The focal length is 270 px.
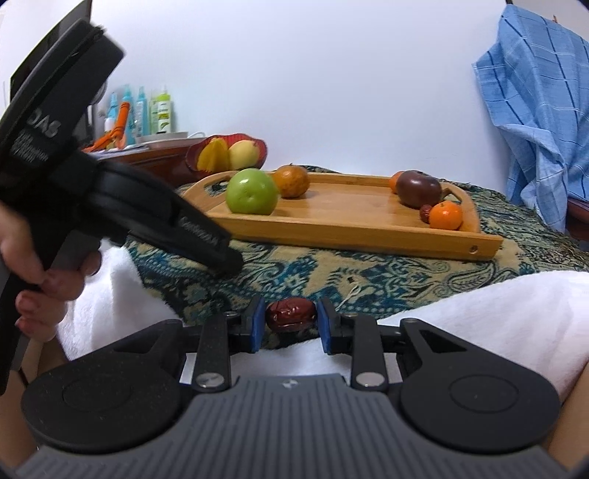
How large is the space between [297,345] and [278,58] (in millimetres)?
864

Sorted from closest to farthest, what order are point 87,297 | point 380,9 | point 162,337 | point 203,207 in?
1. point 162,337
2. point 87,297
3. point 203,207
4. point 380,9

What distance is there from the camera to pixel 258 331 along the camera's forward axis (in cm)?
10.3

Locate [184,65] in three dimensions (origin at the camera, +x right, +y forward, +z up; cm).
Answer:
(-40.2, 82.7, 63.5)

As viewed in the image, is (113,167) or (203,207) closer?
(113,167)

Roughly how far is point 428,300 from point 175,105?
1044 mm

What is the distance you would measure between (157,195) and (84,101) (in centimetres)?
5.5

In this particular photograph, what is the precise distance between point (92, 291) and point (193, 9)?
1.089 metres

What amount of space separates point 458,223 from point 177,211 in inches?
10.06

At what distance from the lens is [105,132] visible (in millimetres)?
658

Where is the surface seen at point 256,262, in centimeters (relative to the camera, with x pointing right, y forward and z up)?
(-3.3, 24.5, -2.5)

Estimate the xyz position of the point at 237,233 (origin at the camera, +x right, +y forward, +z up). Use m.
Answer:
(-0.056, 0.276, 0.001)

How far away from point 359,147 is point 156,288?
71.8cm

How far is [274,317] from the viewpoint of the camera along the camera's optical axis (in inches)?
5.04

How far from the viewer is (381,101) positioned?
0.714m

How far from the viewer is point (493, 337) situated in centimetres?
12.6

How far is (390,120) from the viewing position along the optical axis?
0.725m

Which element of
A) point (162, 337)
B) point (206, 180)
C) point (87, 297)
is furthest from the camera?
point (206, 180)

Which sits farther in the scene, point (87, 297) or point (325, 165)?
point (325, 165)

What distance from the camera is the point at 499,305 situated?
0.140 meters

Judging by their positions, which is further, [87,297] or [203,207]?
[203,207]

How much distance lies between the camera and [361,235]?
0.240 meters

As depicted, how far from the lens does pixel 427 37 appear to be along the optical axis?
1.950 feet
